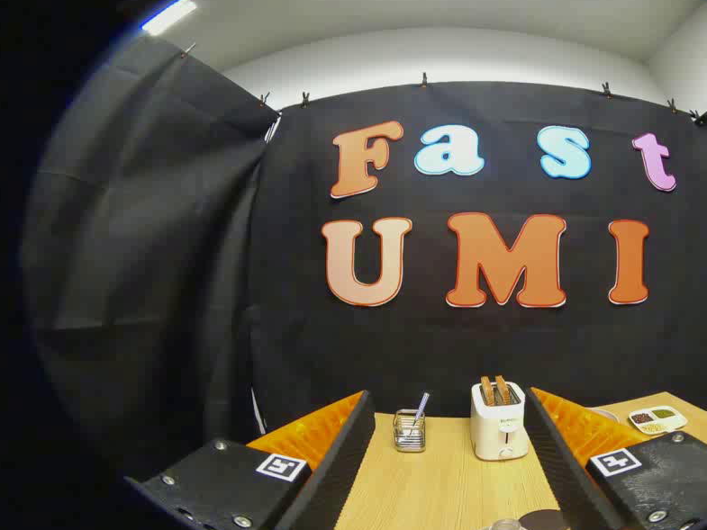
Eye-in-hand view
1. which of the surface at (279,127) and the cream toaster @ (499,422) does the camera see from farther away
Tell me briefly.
The farther one is the surface at (279,127).
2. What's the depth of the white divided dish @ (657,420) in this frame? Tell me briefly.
32.0 cm from the camera.
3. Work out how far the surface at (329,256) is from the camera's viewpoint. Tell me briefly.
94.9 cm from the camera.
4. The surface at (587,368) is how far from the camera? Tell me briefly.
Its depth is about 59.8 cm.
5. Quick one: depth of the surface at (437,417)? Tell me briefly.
75.3 cm or so.
